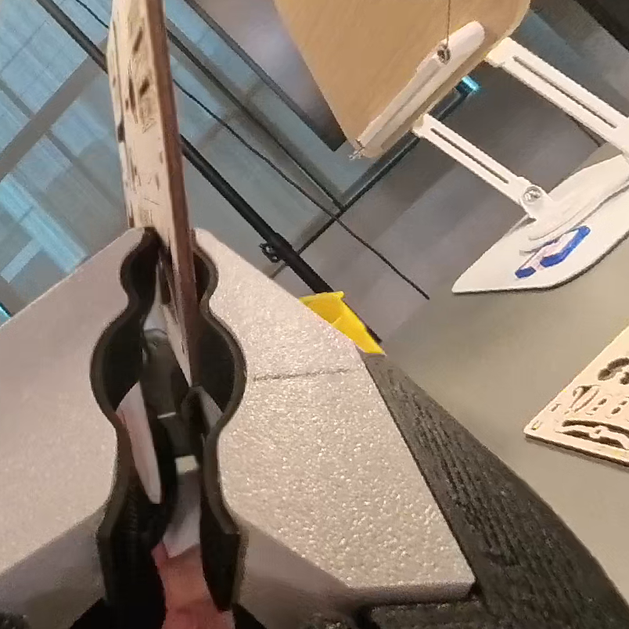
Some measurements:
depth of point <159, 53> = 11.0 cm
distance camera to point <53, 81> = 284.3 cm
sensor-to-point <329, 368> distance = 9.6 cm
distance point <113, 260> to point <167, 465> = 13.4 cm
farther from viewpoint point <167, 465> vs point <570, 152> = point <570, 152>
far object point <113, 260> vs point <221, 478> = point <113, 260>
